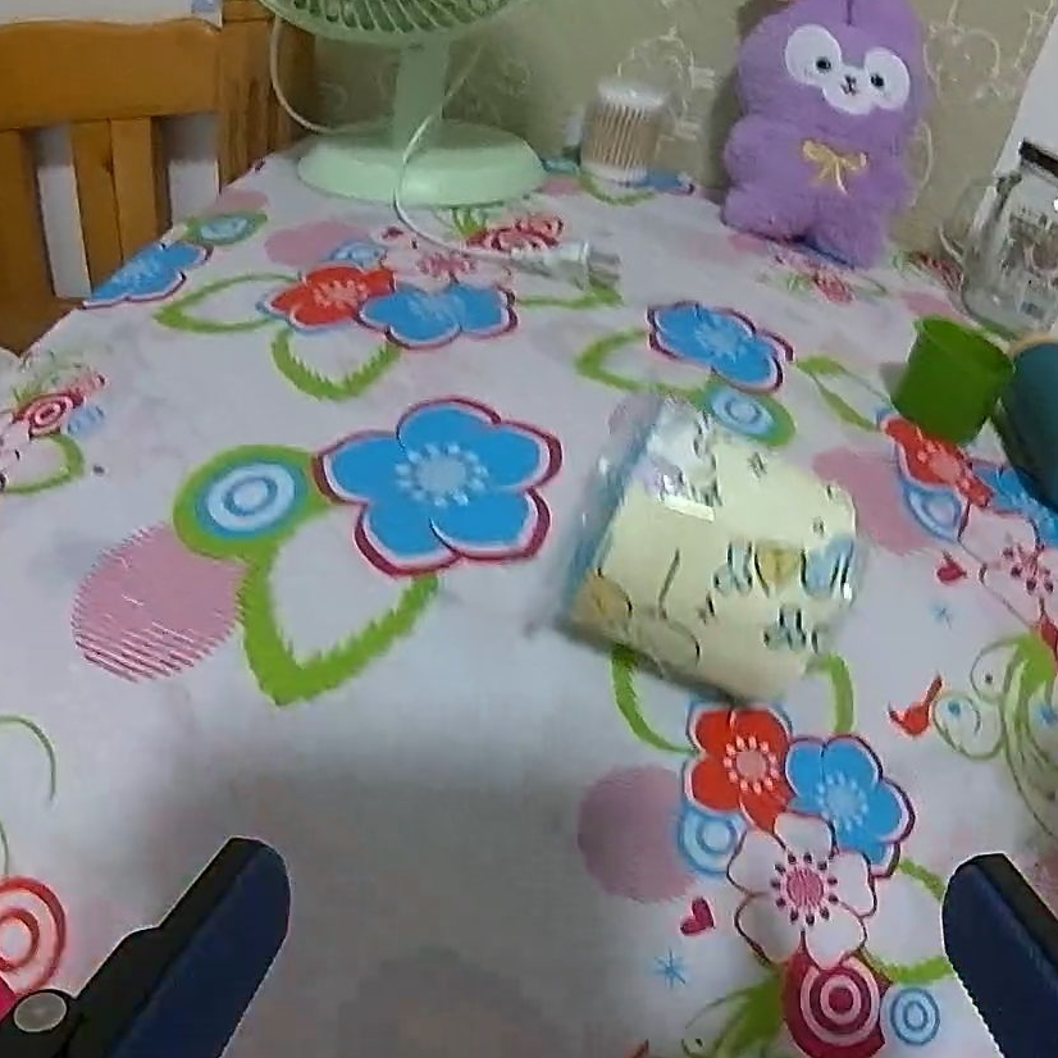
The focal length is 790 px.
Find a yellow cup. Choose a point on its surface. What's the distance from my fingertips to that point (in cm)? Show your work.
Where the fingertips would meet: pixel (609, 826), depth ≈ 13.1 cm
Yellow cup: pixel (714, 568), depth ≈ 18.5 cm
Forward = object depth − fingertip depth = 18.5 − 13.1 = 5.4 cm
Right of the fingertips ≈ 2.5 cm
Down from the fingertips ≈ -4.7 cm
Total distance = √(forward² + right² + down²) = √(5.4² + 2.5² + (-4.7)²) = 7.6 cm
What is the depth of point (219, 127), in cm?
48.2
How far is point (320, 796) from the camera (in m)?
0.180
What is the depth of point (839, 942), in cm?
18.0
